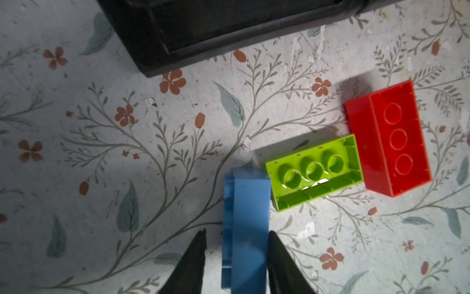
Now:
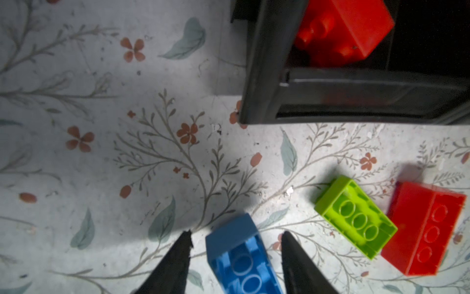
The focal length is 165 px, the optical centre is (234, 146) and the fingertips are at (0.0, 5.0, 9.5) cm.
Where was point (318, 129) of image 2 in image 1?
[253, 71]
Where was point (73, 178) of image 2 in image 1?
[33, 188]
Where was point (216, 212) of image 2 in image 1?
[177, 184]
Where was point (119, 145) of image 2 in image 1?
[66, 145]
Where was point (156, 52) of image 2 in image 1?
[75, 52]
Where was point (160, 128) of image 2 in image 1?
[98, 118]
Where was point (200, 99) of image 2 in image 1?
[127, 80]
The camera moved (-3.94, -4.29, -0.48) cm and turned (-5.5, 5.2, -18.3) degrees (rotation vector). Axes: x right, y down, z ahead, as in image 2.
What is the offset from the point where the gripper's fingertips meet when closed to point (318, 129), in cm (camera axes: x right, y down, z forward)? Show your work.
Match in image 1: (253, 71)
Lens distortion: small
Corrected for the turn = (253, 71) rotated by (5.5, -5.2, 18.3) degrees = (265, 60)
Disparity in y = 60 - 129 = -69 px
Pixels from centre = 60 - 146 = -86 px
Depth = (focal length * move down - pixels from centre * move ahead) / disparity = (165 * (-4.29) - (-86) * (-0.48)) / (-69) = (-707.85 - 41.28) / (-69) = -749.13 / (-69) = 10.9 cm
Right of the camera = (x - centre x) * depth / focal length = (318 - 234) * 10.9 / 165 = 5.5 cm
Down from the camera = (y - centre y) * depth / focal length = (129 - 146) * 10.9 / 165 = -1.1 cm
Offset = (right, down, depth) - fingertips = (5.5, -1.1, 10.9) - (0.0, 5.0, 9.5) = (5.5, -6.1, 1.4) cm
Is that point where the fingertips would close? no
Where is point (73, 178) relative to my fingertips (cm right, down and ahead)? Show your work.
Match in image 1: (33, 188)
Lens distortion: small
Corrected for the turn = (33, 188) rotated by (5.5, -5.2, 18.3) degrees = (-10, 100)
Disparity in x = -10 - 73 = -83 px
Pixels from centre = -10 - 234 = -244 px
Depth = (focal length * move right - pixels from centre * move ahead) / disparity = (165 * (-3.94) - (-244) * (-0.48)) / (-83) = (-650.1 - 117.12) / (-83) = -767.22 / (-83) = 9.2 cm
Right of the camera = (x - centre x) * depth / focal length = (73 - 234) * 9.2 / 165 = -9.0 cm
Down from the camera = (y - centre y) * depth / focal length = (178 - 146) * 9.2 / 165 = 1.8 cm
Offset = (right, down, depth) - fingertips = (-9.0, 1.8, 9.2) - (0.0, 5.0, 9.5) = (-9.0, -3.2, -0.3) cm
Is that point where the fingertips would close? no
